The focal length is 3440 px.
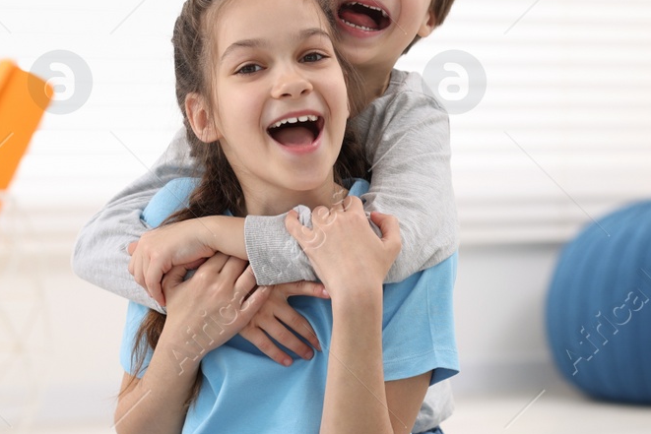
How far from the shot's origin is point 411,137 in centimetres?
264

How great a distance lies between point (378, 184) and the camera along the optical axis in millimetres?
2561

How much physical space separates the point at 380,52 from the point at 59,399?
11.8 ft

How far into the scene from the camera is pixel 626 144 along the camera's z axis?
773 centimetres

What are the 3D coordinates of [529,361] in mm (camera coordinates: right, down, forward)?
(439, 312, 7416)

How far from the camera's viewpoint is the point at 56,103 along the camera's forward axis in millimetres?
6246

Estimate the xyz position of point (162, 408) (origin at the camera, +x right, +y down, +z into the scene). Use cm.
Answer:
(-12, 14, 250)

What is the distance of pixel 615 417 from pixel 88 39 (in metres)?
1.22

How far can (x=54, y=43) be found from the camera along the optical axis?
624cm

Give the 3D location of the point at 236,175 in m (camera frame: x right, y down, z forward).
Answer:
(-0.07, -0.03, 2.61)

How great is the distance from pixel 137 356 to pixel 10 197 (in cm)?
303

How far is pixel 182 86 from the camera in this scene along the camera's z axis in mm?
2581

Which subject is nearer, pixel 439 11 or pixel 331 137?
pixel 331 137

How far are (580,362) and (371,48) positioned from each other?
4188mm

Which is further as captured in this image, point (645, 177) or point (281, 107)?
point (645, 177)

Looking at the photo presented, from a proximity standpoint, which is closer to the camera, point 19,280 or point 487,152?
point 19,280

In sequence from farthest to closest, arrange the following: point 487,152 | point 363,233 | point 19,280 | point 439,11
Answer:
point 487,152 > point 19,280 > point 439,11 > point 363,233

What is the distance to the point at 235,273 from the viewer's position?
2.46 m

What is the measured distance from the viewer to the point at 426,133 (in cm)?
266

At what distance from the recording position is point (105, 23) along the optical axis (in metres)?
6.32

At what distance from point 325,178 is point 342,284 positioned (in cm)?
20

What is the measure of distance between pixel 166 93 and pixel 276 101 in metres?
4.07

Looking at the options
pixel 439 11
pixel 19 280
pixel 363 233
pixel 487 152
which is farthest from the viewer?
pixel 487 152
